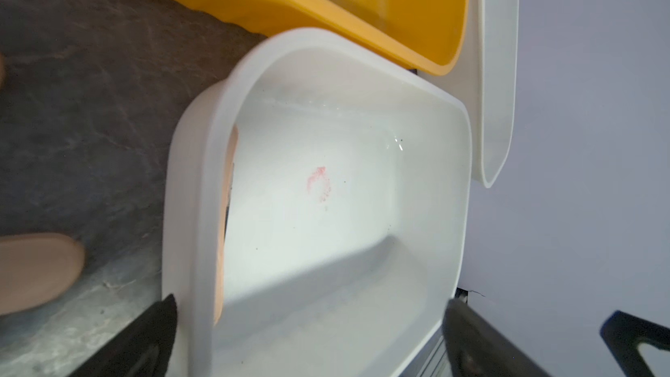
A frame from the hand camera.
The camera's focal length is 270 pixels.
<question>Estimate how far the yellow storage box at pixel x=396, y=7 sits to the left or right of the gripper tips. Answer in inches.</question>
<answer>right by 3.0 inches</answer>
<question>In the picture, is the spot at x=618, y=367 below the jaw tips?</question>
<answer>yes</answer>
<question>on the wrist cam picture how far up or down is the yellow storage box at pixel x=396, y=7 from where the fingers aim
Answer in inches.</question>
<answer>up by 3.6 inches</answer>
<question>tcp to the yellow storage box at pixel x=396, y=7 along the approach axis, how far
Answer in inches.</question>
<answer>about 7.3 inches</answer>
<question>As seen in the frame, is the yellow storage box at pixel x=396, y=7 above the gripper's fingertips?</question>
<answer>yes</answer>
